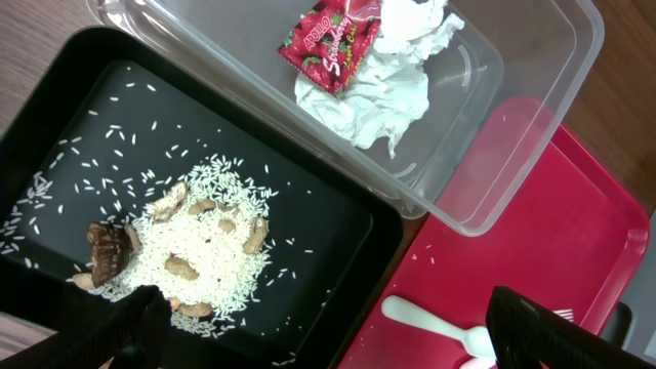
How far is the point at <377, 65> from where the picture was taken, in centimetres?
about 27.4 centimetres
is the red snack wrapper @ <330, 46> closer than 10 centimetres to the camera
no
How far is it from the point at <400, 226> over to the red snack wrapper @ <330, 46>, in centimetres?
about 15.2 centimetres
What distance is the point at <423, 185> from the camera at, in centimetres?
about 31.8 centimetres
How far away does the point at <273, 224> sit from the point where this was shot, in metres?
about 0.283 metres
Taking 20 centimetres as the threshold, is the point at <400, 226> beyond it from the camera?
yes
